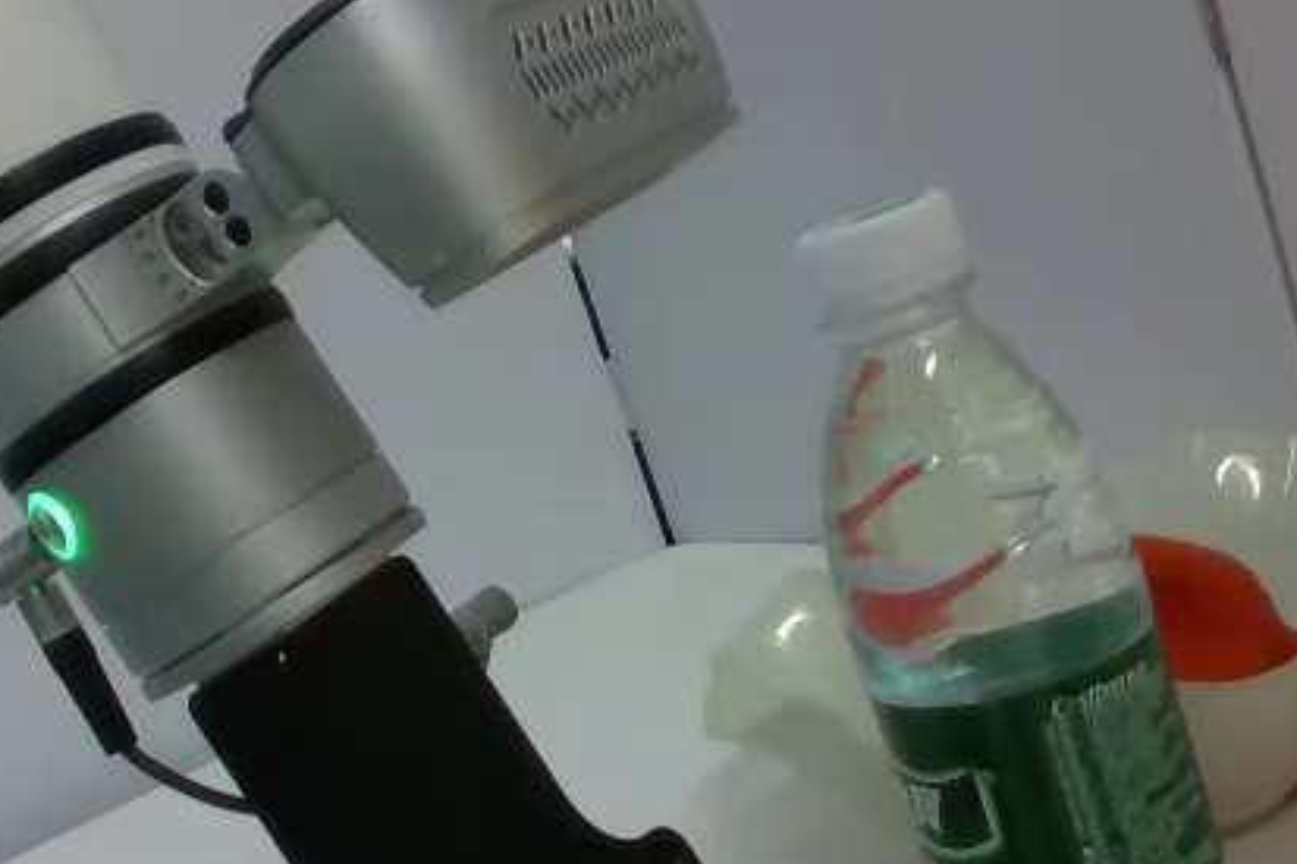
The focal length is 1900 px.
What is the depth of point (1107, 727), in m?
0.374
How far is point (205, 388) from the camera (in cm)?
30.6
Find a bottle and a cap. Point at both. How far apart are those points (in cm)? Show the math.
Bottle: at (984, 570), depth ≈ 37.1 cm
Cap: at (874, 262), depth ≈ 36.9 cm
Difference in the image plane ≈ 6.4 cm
Depth difference = 37.1 - 36.9 = 0.2 cm
Distance = √(difference in the image plane² + depth difference²) = √(6.4² + 0.2²) = 6.4 cm
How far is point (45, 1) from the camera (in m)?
0.313
